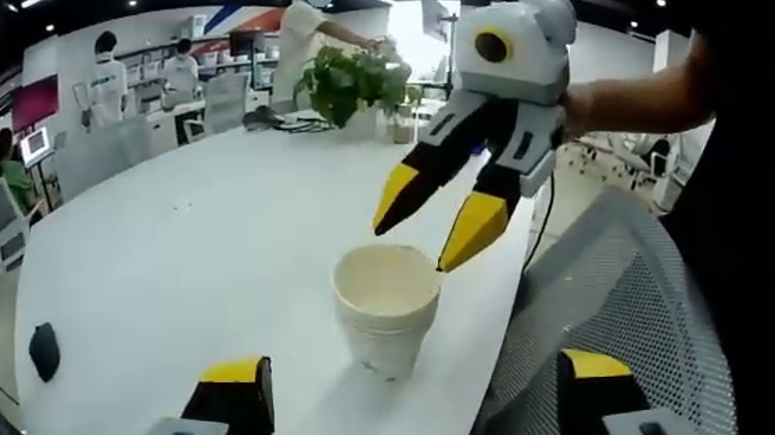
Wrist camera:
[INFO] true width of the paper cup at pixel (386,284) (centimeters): 6.2
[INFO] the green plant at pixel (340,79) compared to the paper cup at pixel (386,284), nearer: paper cup
